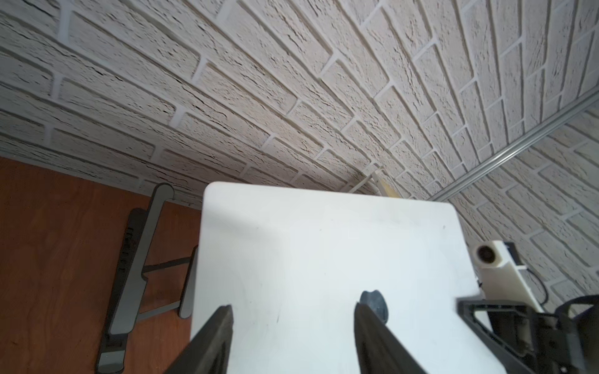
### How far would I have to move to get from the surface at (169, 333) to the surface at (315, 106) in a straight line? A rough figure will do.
47 cm.

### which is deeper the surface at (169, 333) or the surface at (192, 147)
The surface at (192, 147).

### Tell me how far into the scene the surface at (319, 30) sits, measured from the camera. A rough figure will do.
35 cm.

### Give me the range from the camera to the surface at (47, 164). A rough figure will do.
39 cm.

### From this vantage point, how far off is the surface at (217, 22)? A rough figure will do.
31 cm.

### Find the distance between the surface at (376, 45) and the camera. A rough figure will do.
39 cm.

